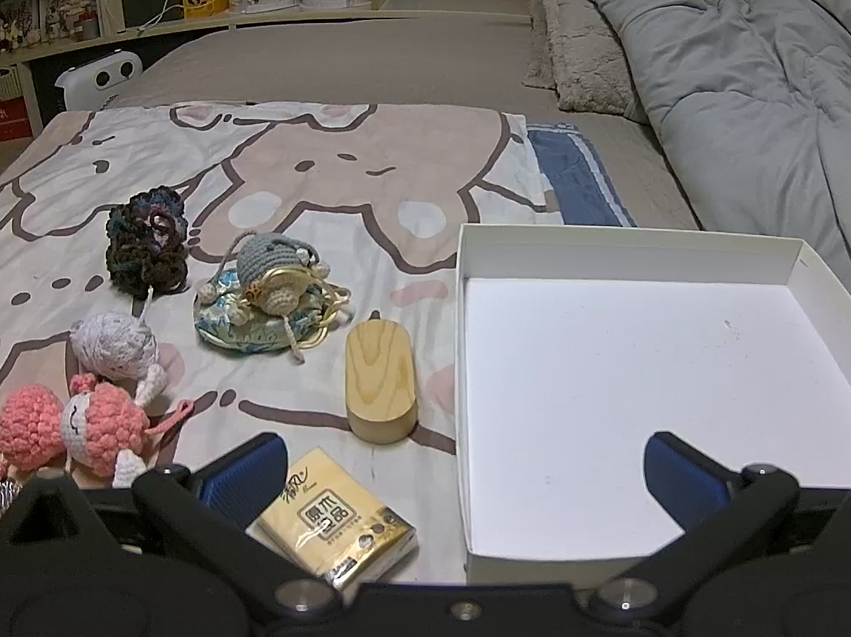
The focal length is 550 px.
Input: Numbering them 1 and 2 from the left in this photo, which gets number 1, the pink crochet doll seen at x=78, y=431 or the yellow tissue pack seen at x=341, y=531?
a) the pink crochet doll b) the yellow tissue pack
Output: a) the pink crochet doll
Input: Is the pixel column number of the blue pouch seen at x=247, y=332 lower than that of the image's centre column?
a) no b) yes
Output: b) yes
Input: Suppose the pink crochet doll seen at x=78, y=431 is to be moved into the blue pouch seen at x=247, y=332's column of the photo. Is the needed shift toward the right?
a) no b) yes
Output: b) yes
